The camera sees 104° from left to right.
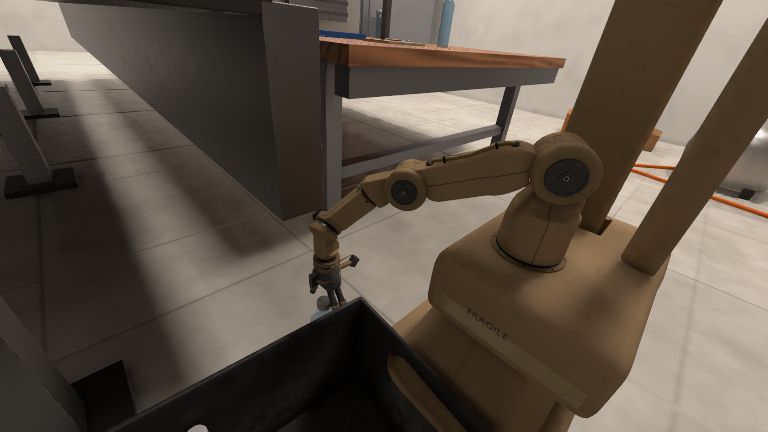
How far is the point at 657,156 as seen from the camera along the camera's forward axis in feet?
9.968

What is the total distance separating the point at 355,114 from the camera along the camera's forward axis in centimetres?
349.5

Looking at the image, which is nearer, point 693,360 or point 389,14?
point 693,360

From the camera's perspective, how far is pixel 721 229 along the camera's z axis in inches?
69.99

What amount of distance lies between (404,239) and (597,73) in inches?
39.62

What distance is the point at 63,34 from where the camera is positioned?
19.388 feet

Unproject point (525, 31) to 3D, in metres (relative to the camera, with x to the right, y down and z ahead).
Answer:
(2.016, -2.629, 4.298)

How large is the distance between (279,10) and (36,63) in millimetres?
6902

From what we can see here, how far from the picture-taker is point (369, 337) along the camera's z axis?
691 millimetres

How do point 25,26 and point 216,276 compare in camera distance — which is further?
point 25,26

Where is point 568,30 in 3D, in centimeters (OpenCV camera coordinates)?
(241.2, -242.5, 394.3)

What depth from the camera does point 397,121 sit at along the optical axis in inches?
132.95

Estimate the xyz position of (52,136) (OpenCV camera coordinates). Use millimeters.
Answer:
(-2352, -564, 2140)

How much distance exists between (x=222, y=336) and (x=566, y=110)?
15.985 ft

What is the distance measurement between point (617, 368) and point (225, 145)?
0.848 metres

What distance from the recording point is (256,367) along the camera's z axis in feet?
1.821

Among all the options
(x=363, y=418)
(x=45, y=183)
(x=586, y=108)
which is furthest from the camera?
(x=45, y=183)

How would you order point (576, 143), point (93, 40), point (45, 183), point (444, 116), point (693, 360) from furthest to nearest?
point (444, 116) → point (93, 40) → point (45, 183) → point (693, 360) → point (576, 143)

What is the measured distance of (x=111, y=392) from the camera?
717 millimetres

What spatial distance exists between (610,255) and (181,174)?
207.1 cm

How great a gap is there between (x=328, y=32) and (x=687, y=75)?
4098 mm

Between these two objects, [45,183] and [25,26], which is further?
[25,26]

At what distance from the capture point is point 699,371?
0.937 metres
